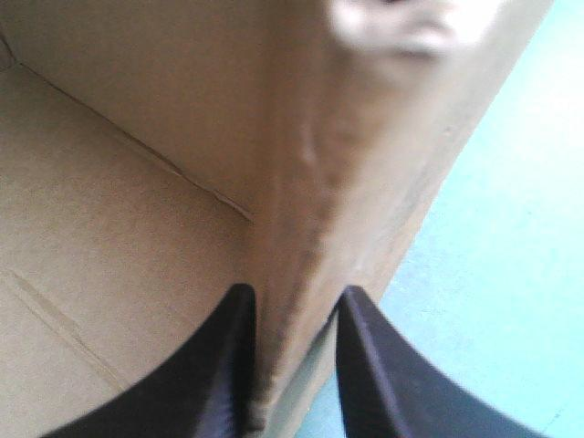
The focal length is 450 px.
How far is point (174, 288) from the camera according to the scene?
21.4 centimetres

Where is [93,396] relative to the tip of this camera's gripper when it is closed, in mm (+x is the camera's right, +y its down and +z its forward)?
(-84, 51, 67)

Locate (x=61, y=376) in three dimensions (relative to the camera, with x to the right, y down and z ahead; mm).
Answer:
(-97, 76, 193)

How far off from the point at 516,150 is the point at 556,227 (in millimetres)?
57

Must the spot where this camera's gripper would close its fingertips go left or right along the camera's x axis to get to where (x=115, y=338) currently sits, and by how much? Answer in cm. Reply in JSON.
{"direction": "left", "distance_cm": 7.9}

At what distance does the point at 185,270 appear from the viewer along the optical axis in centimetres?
21.9

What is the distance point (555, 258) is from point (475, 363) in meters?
0.079

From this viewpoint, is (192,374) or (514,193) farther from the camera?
(514,193)

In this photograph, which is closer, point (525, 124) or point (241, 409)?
point (241, 409)

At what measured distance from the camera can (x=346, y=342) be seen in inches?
3.99

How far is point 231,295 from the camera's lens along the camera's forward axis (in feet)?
0.357

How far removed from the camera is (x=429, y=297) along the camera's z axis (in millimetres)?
227

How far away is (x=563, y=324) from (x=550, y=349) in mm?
16

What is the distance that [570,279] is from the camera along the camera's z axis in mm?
237

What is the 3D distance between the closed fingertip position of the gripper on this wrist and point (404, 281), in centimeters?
12.3

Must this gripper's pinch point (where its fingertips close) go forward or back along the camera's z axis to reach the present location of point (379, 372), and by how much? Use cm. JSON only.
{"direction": "back", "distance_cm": 4.4}

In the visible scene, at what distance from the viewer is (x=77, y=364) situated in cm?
19.5

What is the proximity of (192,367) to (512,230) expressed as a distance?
224 mm

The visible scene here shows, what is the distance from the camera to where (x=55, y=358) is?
0.196m

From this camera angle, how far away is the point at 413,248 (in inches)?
9.55

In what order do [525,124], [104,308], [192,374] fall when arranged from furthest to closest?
[525,124], [104,308], [192,374]

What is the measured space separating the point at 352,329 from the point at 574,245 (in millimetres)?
209

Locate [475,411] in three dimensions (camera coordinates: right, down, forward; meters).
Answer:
(0.027, 0.031, 0.067)

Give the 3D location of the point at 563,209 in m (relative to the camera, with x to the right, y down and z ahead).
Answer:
(0.157, 0.007, 0.263)

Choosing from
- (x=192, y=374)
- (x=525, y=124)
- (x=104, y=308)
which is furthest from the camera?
(x=525, y=124)

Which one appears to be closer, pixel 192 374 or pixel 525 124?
pixel 192 374

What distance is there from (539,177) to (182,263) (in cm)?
21.6
